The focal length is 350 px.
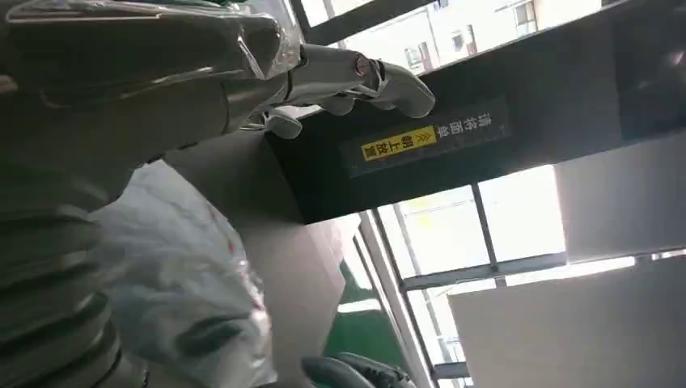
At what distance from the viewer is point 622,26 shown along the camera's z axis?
0.380 metres

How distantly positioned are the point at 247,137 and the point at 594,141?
1.507 ft

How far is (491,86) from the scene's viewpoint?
0.433m

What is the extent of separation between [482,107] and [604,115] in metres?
0.140

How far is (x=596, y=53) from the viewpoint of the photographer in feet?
1.294

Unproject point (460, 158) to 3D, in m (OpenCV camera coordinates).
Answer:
(0.148, -0.057, 0.473)

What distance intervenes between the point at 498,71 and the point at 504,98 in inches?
1.31

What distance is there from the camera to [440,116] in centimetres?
46.1

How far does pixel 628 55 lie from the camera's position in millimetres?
388

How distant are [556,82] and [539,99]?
2.5 cm

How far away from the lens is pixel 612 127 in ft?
1.360

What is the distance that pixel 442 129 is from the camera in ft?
1.530

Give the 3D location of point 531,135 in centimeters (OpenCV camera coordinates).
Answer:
(22.9, -8.2, 44.0)

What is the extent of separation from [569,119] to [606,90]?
0.155ft

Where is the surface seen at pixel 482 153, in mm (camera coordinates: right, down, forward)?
(174, -63, 463)

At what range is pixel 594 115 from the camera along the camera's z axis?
41.5 centimetres

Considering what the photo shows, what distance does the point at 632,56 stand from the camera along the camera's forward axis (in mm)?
388

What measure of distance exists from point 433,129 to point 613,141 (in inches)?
8.48
